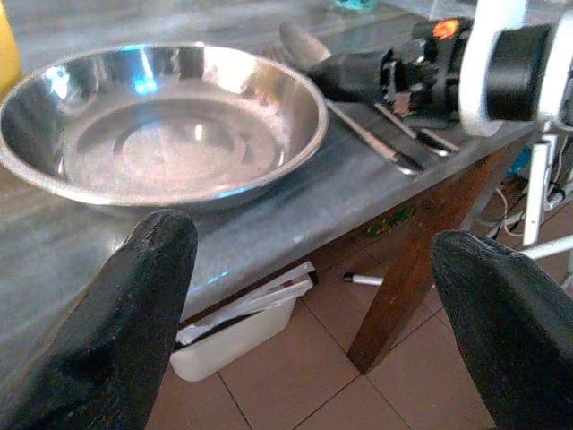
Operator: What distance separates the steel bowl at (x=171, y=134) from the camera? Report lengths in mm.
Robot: around 222mm
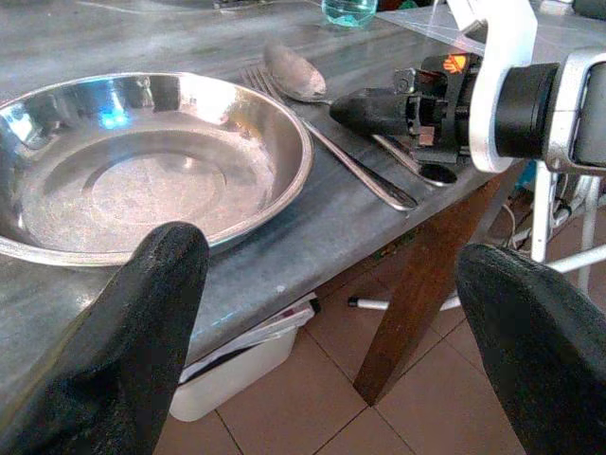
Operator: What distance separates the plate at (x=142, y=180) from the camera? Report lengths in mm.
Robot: around 211mm
